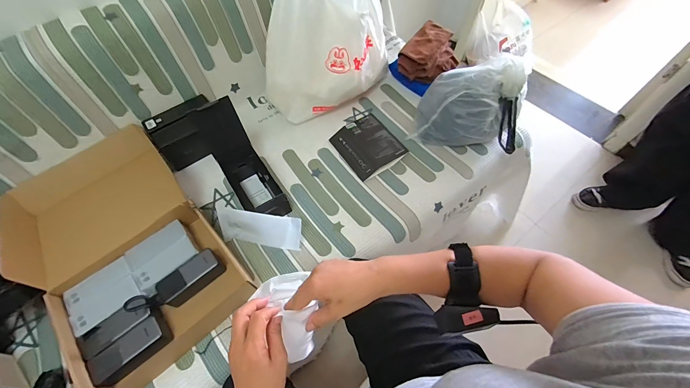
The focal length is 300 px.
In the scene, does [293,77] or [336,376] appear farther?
[336,376]

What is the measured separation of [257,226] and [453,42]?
1.542 metres

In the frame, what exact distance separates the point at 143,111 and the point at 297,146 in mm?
426

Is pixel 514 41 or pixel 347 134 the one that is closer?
pixel 347 134

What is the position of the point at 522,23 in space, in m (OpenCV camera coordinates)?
(0.899, -0.863, 1.521)

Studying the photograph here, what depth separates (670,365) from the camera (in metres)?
0.191

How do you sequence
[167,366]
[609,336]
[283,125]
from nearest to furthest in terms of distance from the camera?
[609,336] → [167,366] → [283,125]

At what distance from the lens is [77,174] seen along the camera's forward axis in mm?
846

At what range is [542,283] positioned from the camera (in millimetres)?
339

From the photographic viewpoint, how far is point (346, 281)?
0.360 meters

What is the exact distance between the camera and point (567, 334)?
0.271 m

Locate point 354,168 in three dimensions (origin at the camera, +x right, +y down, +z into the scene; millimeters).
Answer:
(26, -70, 829)

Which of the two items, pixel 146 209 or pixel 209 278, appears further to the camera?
pixel 146 209

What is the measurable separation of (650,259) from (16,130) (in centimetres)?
198.2

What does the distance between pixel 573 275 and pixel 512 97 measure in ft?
1.981

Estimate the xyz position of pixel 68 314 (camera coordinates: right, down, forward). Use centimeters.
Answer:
(-56.7, 24.7, 61.5)

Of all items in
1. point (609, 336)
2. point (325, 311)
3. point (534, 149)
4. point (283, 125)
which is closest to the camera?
point (609, 336)

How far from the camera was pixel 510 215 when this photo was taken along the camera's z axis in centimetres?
114.2

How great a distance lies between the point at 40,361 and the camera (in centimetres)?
62.6

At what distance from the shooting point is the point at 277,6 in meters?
0.760

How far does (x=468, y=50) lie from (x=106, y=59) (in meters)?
1.579

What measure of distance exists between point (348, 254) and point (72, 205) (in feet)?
2.457

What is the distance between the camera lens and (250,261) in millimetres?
707
